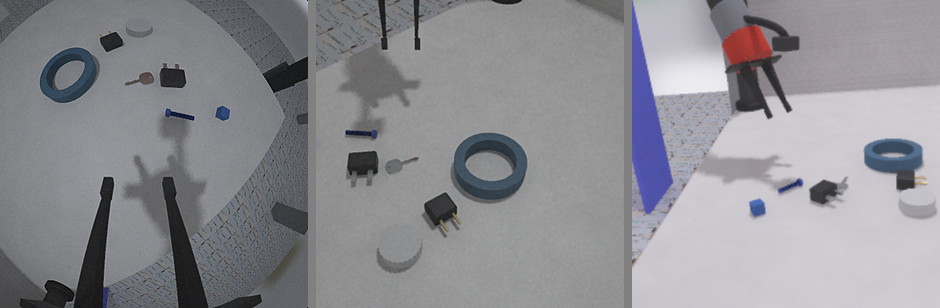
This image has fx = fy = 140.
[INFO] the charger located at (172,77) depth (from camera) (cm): 19.8
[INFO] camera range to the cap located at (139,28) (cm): 19.2
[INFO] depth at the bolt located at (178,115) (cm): 21.4
